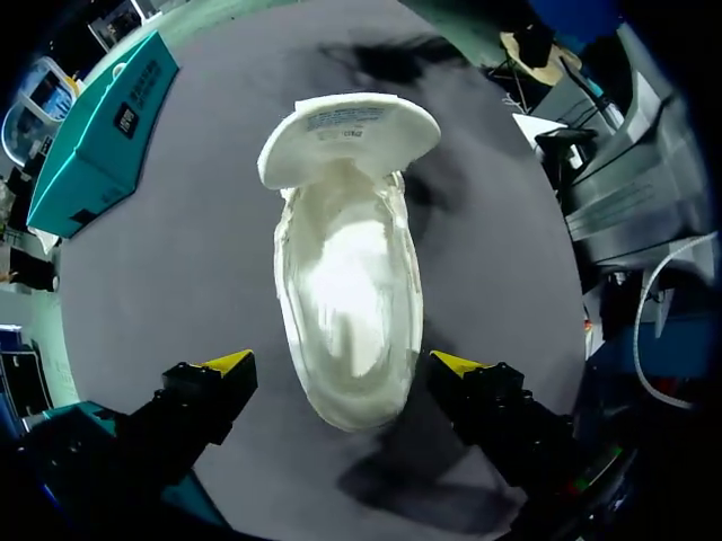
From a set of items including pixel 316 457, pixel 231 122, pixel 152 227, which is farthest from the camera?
pixel 231 122

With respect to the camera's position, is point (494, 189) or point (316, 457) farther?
point (494, 189)

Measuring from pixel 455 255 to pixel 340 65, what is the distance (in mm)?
333

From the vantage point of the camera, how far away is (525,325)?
8.73 inches

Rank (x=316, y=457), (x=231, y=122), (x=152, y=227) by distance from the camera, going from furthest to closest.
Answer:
(x=231, y=122), (x=152, y=227), (x=316, y=457)

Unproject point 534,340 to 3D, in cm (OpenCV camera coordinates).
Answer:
(21.9, 8.6, 21.9)

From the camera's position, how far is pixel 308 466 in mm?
196

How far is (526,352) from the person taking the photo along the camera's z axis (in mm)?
217

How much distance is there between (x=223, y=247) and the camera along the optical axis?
0.749ft

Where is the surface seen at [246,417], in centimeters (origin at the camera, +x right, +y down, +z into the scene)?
(-11.5, 15.9, 20.3)

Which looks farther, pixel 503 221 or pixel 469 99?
pixel 469 99

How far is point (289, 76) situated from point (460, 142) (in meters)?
0.273

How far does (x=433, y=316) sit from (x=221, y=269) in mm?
222

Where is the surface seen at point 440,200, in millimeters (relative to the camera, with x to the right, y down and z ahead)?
(95, -76, 240)

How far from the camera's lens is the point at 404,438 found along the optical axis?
0.203m

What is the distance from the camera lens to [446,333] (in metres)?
0.220

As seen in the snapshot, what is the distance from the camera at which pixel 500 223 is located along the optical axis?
23.8 centimetres

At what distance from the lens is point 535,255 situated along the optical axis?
0.768 feet

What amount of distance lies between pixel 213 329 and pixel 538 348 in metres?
0.378

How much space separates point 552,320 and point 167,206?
20.46 inches

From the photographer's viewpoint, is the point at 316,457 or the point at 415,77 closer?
the point at 316,457

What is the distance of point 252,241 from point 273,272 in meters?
0.041

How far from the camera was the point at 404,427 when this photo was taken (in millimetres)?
205
